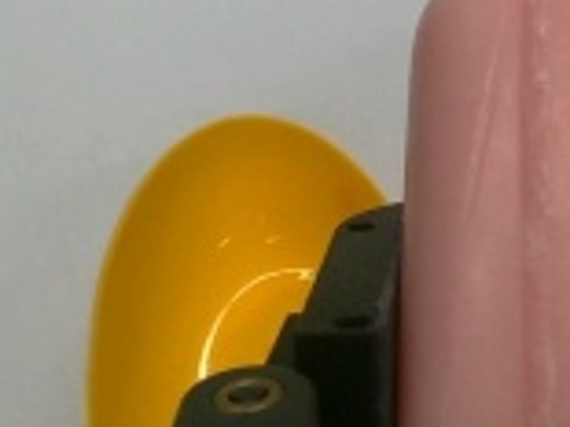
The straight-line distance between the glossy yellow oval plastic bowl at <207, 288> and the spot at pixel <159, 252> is 15 millimeters.
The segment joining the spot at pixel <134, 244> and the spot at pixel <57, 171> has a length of 88 millimeters.
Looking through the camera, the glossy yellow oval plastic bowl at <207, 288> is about 198 millimeters away.
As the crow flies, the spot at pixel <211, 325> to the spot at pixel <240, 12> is 124 millimeters.
